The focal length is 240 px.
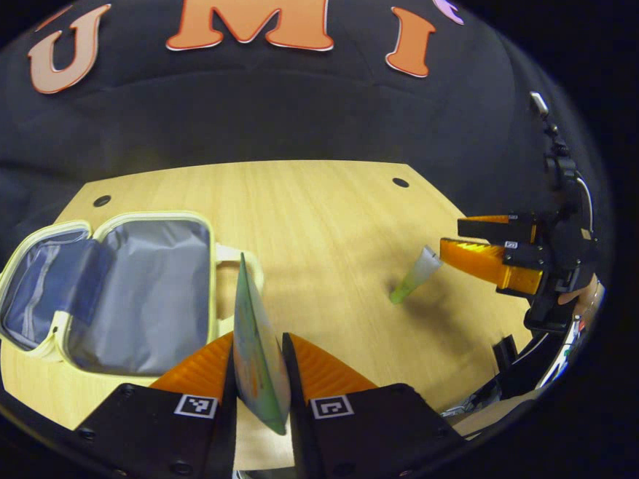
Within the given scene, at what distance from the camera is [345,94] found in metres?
0.514

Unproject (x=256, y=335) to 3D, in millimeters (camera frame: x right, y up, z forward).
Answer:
(-25, -48, 91)

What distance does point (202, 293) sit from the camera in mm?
303

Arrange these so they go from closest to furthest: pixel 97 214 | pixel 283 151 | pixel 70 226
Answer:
pixel 70 226 → pixel 97 214 → pixel 283 151

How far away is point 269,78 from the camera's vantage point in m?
0.423

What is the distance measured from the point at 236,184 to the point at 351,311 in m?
0.423

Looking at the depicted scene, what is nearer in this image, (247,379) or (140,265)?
(247,379)

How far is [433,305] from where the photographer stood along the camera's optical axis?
38.8 centimetres

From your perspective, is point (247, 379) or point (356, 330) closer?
point (247, 379)

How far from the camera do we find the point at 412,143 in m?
0.714

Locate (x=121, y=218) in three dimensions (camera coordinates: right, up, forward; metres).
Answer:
(-0.339, 0.042, 0.295)

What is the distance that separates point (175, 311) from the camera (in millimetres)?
271

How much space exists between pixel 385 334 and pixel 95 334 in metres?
0.440

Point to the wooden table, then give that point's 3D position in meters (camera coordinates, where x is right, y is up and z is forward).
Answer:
[323,217], at (0.009, 0.054, 0.502)

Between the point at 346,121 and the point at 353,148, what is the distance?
4.30 inches

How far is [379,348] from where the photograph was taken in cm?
30.9

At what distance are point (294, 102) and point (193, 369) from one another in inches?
24.57

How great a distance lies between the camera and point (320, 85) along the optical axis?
18.59 inches

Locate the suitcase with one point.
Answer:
[118, 290]

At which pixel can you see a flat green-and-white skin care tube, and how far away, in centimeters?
[256,348], 8.7 centimeters
